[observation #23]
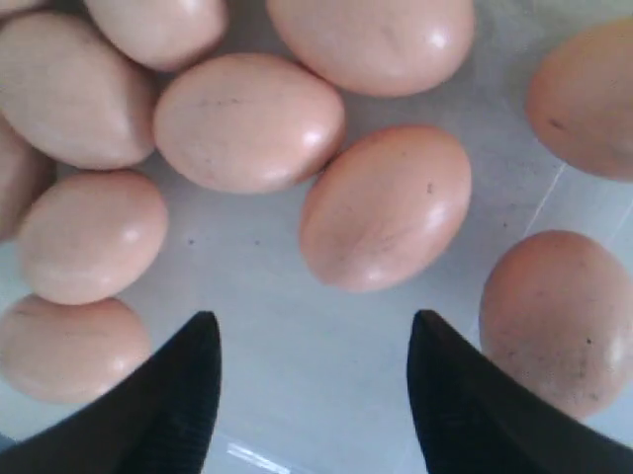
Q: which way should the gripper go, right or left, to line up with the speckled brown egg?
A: left
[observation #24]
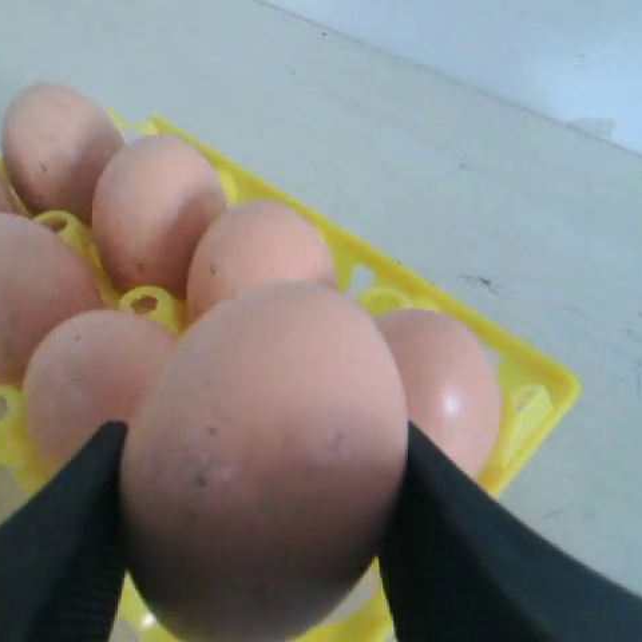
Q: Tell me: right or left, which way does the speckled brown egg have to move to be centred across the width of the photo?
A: right
